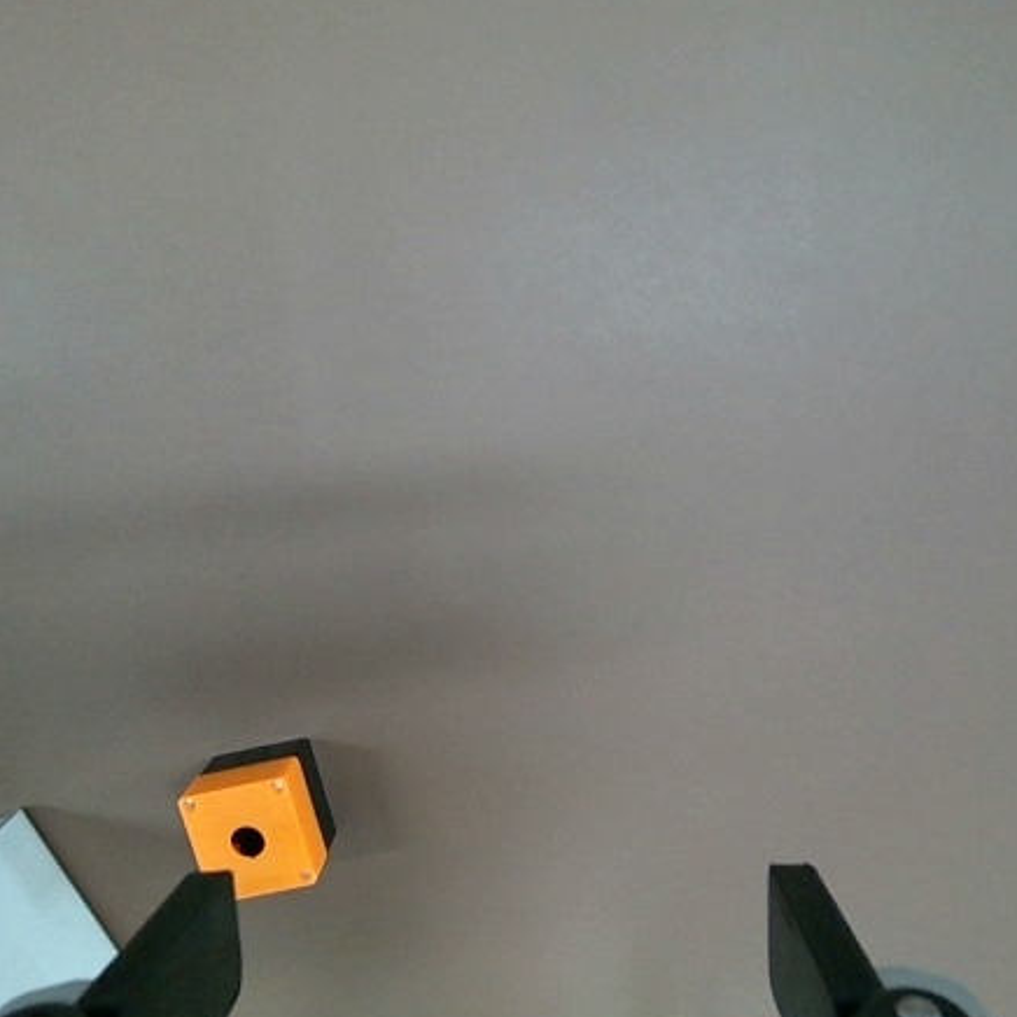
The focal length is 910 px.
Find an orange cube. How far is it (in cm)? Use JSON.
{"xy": [257, 824], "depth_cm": 57.3}
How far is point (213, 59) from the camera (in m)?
0.534
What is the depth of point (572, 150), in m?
0.551
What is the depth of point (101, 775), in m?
0.630
